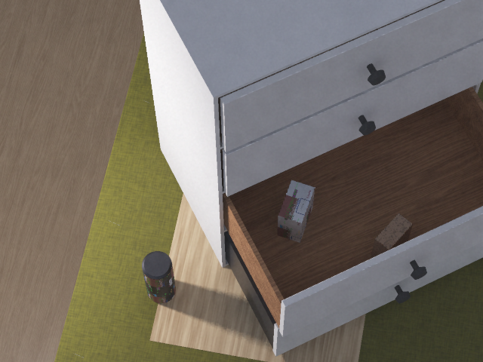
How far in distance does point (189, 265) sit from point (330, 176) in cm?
32.4

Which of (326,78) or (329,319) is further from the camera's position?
(329,319)

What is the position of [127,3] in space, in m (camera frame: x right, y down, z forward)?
(-0.319, -0.496, 3.599)

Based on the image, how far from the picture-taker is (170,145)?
7.736 ft

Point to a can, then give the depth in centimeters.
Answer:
[158,277], 224.5 centimeters

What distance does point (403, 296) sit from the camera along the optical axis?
7.429 ft

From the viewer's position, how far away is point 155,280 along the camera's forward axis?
225.3 centimetres

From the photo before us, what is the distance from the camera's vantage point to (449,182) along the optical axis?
227.2 centimetres

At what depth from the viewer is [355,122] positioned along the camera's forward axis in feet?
6.783

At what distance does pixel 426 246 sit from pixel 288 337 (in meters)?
0.311

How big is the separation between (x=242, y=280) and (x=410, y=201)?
1.087 ft

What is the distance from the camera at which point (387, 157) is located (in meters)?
2.293

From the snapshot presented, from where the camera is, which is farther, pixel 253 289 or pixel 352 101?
pixel 253 289

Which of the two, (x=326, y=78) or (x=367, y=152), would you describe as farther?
(x=367, y=152)

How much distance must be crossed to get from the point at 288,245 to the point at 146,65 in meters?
0.560

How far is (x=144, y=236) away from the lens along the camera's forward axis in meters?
2.421

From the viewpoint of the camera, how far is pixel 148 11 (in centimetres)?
198.7

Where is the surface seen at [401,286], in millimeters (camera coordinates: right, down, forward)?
(286, 188, 2300)
